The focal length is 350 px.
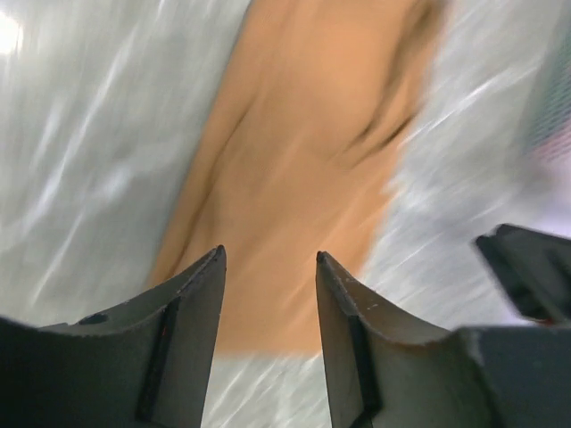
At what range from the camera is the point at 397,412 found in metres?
0.054

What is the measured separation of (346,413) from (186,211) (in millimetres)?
177

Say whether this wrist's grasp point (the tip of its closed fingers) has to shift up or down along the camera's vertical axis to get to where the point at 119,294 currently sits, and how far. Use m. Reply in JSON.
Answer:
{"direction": "down", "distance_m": 0.033}

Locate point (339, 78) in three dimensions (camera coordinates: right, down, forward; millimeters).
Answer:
(45, -113, 285)

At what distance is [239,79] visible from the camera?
234 millimetres

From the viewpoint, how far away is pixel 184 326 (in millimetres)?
90

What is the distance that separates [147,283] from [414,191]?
0.301m

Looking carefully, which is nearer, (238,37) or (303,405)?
(238,37)

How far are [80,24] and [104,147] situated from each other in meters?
0.062

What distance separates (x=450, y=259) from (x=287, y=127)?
0.360 metres

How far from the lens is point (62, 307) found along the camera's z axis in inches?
8.09

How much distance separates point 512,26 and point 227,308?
480 millimetres

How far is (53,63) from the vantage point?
172 millimetres

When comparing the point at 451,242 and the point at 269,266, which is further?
the point at 451,242

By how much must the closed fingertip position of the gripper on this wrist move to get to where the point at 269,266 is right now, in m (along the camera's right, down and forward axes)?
(-0.006, 0.024, 0.147)

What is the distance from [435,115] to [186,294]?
14.68 inches

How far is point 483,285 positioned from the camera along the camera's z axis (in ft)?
2.000

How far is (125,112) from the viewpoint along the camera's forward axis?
198 mm

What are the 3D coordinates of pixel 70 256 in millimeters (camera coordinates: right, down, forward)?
(-124, 23, 201)

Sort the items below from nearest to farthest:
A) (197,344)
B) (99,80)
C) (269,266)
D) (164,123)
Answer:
(197,344) → (99,80) → (164,123) → (269,266)

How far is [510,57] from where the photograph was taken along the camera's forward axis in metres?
0.450

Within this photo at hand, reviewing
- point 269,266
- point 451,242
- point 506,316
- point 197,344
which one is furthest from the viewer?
point 506,316

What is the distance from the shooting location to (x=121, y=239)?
0.216 metres

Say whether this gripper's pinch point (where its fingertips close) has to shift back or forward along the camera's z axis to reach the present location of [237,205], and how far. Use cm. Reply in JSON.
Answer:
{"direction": "forward", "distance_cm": 10.5}

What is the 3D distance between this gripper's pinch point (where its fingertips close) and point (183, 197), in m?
0.105

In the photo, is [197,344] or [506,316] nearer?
[197,344]

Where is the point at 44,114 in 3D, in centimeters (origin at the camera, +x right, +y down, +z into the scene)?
(-12.2, -5.2, 17.6)
